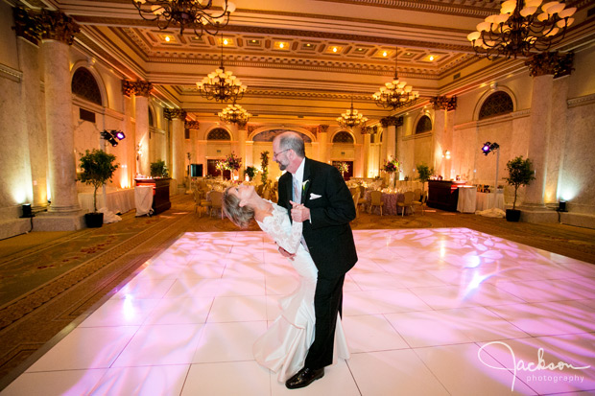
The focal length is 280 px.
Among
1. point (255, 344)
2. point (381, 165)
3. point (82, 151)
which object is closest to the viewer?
point (255, 344)

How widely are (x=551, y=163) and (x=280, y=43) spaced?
945 centimetres

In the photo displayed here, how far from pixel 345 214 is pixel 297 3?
7.20m

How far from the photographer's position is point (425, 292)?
3293mm

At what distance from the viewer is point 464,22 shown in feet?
25.4

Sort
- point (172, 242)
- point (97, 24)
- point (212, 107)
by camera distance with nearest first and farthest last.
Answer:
point (172, 242) → point (97, 24) → point (212, 107)

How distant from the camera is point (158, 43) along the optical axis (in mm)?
9797

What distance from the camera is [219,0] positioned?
6.75 meters

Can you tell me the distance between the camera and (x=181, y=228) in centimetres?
710

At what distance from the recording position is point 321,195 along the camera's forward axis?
64.4 inches

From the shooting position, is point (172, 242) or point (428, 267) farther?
point (172, 242)

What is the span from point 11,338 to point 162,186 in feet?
26.6

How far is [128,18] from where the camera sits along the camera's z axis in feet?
22.1

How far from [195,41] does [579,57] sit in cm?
1155

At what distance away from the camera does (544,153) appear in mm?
8203

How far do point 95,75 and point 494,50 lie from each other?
11397 mm

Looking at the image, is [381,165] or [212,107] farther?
[381,165]

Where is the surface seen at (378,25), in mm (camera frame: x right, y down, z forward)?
(2149, -4578, 7418)

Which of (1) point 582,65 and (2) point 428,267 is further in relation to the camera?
(1) point 582,65

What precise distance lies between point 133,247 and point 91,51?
667 centimetres

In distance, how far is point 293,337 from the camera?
1892mm

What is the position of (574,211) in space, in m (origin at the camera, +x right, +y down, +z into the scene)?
(8.03, 0.39, 8.12)

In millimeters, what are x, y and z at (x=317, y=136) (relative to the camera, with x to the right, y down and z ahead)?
(1528, -4769, 21734)
